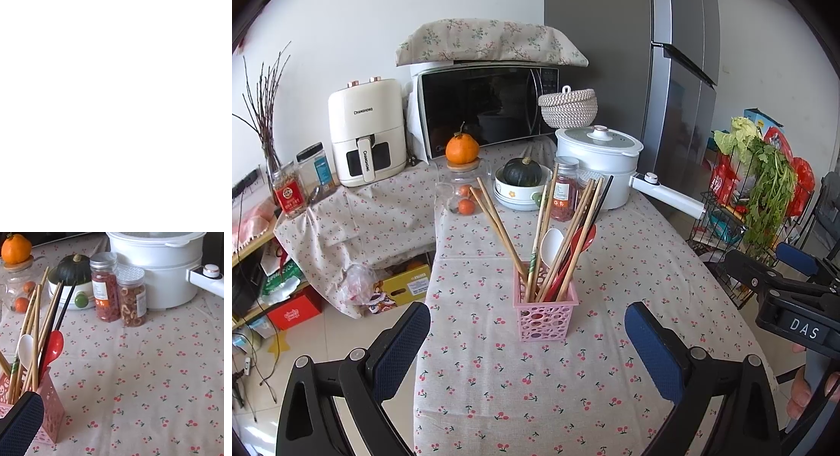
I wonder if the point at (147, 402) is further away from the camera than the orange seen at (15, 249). No.
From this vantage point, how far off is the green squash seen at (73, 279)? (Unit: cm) 56.4
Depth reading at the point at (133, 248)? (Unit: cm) 46.2
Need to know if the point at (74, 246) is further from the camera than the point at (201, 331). Yes.
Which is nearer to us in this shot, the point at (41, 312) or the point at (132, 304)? point at (132, 304)
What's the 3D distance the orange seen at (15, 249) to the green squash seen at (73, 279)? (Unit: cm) 16.4
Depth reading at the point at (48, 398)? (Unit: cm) 32.9
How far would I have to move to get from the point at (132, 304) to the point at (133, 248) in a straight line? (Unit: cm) 11.5
